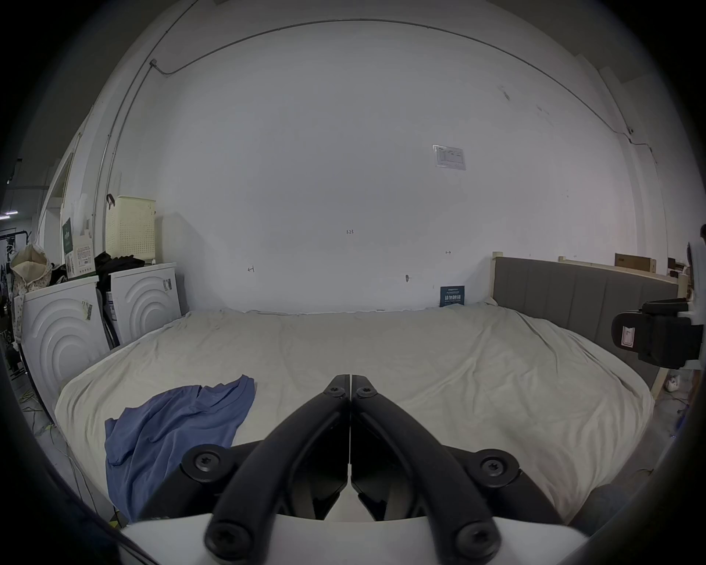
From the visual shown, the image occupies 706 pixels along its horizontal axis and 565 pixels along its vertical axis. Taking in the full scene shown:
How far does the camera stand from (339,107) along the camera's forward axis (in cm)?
105.3

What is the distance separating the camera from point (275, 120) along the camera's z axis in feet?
3.50

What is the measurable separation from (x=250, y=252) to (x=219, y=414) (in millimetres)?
1055

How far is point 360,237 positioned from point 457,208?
0.65 meters

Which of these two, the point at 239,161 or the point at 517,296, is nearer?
the point at 517,296

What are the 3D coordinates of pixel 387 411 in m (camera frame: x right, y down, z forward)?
(0.013, 0.049, 0.069)

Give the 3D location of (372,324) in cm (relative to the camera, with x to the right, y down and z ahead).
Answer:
(8.8, 18.7, 93.2)

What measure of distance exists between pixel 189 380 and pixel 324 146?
133.8cm

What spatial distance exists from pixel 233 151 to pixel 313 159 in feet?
1.97

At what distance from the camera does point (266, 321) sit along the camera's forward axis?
0.98m

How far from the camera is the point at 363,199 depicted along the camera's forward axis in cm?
116.3

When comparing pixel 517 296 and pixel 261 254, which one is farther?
pixel 261 254

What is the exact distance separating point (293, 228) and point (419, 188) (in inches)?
31.32

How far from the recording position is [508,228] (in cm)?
117.1

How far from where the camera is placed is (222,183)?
1140mm

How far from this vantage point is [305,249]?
1.21 m

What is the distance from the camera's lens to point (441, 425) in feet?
1.12

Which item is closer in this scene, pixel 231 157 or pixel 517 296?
pixel 517 296

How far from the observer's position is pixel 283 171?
3.719 feet

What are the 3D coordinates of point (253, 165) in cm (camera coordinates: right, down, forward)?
(-64.7, -76.8, 112.3)

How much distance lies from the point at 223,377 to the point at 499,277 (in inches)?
55.76
